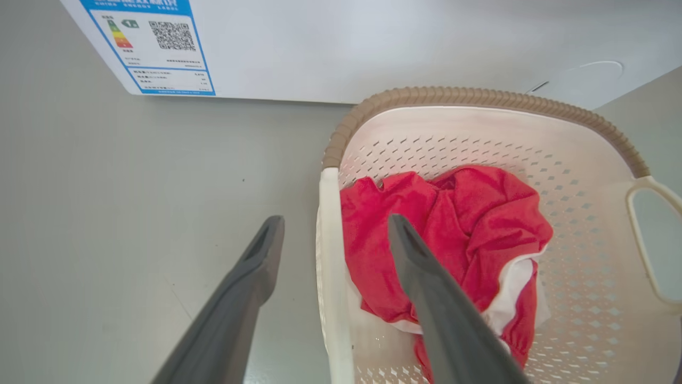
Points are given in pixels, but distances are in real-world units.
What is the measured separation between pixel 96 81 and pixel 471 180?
421 mm

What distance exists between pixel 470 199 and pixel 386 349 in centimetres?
17.5

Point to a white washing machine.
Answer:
[373, 42]

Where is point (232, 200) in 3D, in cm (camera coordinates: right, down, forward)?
(-11.9, 1.8, 29.6)

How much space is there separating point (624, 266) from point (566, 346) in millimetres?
105

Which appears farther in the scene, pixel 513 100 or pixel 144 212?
pixel 144 212

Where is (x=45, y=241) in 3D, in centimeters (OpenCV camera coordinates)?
(-30.1, 5.9, 25.6)

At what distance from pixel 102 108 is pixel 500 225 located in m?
0.430

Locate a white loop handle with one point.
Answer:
[330, 266]

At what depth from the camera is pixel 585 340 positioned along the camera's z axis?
0.251 m

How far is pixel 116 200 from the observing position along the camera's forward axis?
0.911 ft

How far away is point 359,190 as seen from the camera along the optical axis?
10.26 inches

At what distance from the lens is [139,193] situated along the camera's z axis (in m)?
0.283

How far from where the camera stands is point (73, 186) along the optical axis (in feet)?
0.895

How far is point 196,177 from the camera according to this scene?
29.6 centimetres

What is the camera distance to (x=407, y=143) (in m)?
0.235

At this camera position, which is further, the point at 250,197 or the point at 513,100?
the point at 250,197

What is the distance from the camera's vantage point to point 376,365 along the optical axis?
0.254 meters
